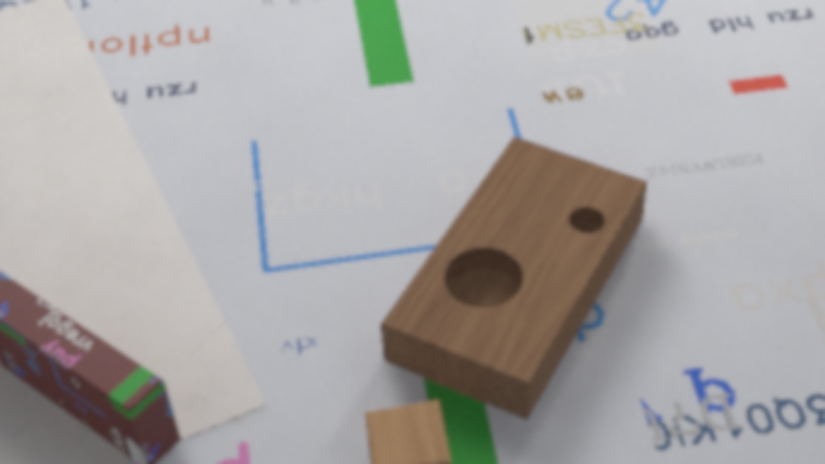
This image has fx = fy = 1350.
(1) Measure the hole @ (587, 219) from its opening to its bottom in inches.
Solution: 0.3
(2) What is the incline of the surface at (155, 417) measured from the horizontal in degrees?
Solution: 90
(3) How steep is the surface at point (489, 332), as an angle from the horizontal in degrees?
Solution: 0
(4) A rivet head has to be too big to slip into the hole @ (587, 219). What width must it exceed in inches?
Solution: 0.6
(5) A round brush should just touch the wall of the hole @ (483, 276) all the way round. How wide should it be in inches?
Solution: 1.3
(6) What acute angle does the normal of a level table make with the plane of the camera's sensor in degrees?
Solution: 47
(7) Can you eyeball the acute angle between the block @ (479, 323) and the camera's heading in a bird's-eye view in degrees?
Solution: 32
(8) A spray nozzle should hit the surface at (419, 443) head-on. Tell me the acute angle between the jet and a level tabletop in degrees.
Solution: 90
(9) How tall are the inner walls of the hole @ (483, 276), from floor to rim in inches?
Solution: 0.5
